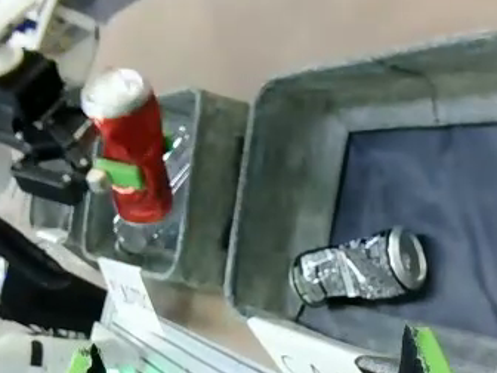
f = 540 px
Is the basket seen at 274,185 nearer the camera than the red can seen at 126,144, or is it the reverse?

the red can

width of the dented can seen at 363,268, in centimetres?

around 4.9 cm

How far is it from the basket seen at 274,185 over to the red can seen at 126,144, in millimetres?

around 170 mm

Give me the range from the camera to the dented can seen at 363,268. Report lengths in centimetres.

around 42.2 cm

